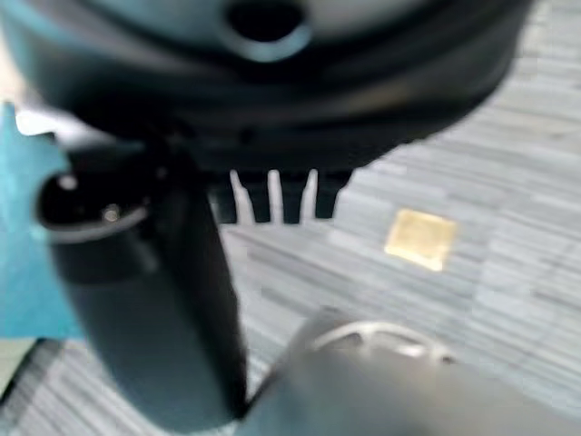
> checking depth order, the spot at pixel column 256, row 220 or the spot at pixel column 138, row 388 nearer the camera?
the spot at pixel column 138, row 388
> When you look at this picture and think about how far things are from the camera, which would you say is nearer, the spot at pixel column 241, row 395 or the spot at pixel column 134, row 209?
the spot at pixel column 134, row 209
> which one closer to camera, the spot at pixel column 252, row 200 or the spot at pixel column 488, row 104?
the spot at pixel column 252, row 200
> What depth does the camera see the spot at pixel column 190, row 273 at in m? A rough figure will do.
0.07 m
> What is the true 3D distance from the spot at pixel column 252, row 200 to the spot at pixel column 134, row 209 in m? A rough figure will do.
0.06 m
